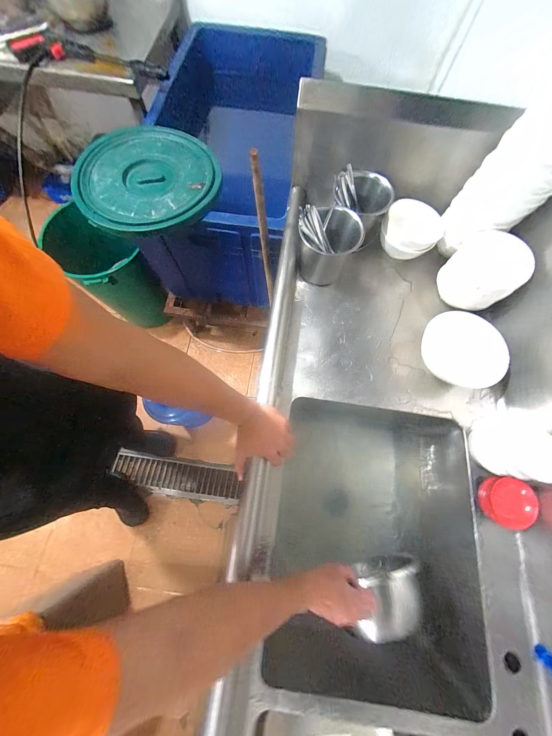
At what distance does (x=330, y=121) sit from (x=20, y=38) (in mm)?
1162

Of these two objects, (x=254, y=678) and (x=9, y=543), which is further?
(x=9, y=543)

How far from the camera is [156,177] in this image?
73.7 centimetres

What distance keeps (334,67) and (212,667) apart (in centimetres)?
188.3

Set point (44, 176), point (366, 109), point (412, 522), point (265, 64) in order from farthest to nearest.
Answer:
1. point (44, 176)
2. point (265, 64)
3. point (412, 522)
4. point (366, 109)

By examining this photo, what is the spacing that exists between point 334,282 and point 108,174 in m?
0.769

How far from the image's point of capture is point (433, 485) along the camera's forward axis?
60.8cm

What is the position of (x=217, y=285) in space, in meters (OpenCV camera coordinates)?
(-0.255, -0.361, 1.049)

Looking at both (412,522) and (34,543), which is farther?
(34,543)

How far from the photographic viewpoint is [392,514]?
626mm

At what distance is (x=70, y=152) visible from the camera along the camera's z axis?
1600 mm

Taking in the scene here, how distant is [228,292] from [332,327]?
638 mm

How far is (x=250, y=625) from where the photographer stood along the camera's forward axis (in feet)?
1.052

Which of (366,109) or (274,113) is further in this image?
(274,113)

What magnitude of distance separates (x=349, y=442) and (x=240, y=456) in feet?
1.451

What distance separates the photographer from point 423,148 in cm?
57.2

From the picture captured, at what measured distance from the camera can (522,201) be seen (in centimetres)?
48.3

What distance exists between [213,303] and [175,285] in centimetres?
18.4

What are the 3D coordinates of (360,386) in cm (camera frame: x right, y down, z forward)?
(20.3, 4.5, 57.3)

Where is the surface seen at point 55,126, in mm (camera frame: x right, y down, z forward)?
(-1381, -1509, 1499)

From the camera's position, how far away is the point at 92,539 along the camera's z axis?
43.18 inches

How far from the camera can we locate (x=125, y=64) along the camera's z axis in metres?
0.806

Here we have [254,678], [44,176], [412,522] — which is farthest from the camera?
[44,176]
